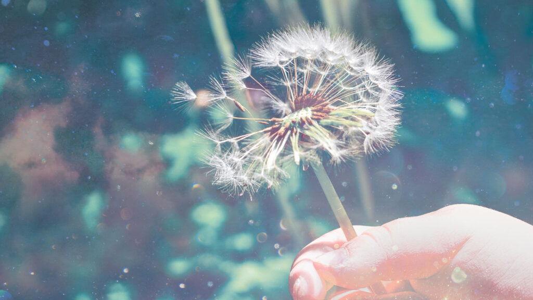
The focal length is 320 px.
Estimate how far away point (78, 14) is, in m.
0.080
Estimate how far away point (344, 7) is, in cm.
8.0
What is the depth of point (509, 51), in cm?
7.9
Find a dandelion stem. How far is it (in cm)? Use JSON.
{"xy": [340, 213], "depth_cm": 6.2}
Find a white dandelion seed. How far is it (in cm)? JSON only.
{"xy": [303, 107], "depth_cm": 6.7}
